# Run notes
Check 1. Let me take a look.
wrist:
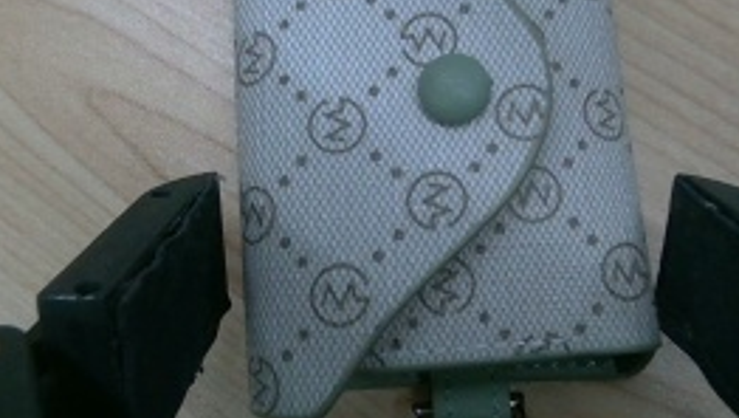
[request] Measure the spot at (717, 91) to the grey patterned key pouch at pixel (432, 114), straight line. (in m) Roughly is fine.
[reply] about 0.06 meters
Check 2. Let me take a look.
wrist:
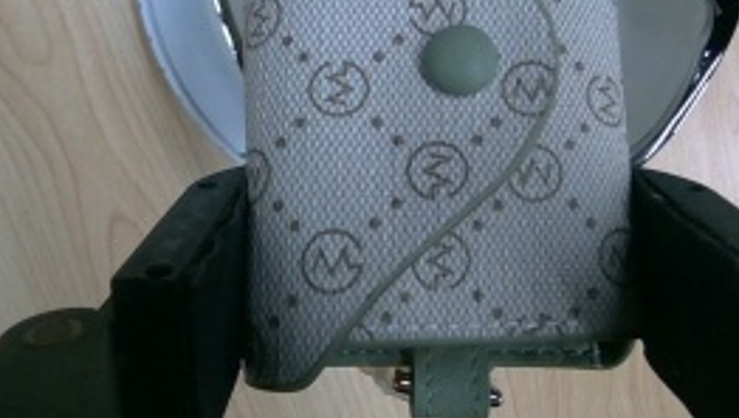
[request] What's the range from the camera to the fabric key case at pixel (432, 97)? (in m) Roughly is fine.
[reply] about 0.08 meters
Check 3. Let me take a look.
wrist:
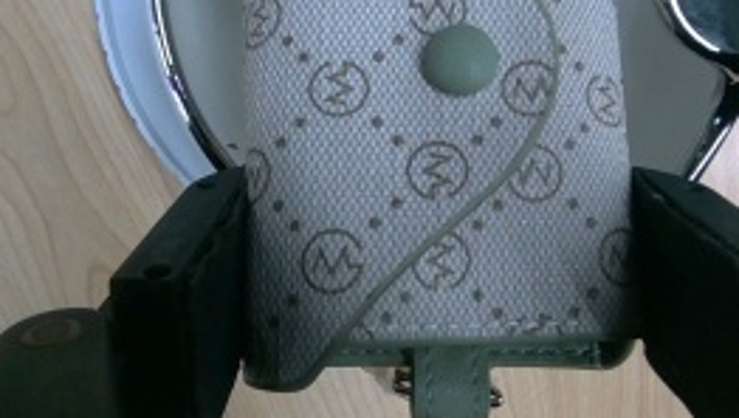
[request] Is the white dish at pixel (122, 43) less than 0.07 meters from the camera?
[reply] nope
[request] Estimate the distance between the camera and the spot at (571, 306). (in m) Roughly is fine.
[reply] about 0.08 meters
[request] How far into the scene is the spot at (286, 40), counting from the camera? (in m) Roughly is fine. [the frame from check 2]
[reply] about 0.09 meters
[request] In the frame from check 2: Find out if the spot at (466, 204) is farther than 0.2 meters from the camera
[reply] nope
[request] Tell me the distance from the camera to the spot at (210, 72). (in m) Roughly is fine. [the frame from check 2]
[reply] about 0.19 meters
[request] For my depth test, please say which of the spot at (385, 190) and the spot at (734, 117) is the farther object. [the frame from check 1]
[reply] the spot at (734, 117)
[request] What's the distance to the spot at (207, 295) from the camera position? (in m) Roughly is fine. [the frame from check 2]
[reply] about 0.07 meters
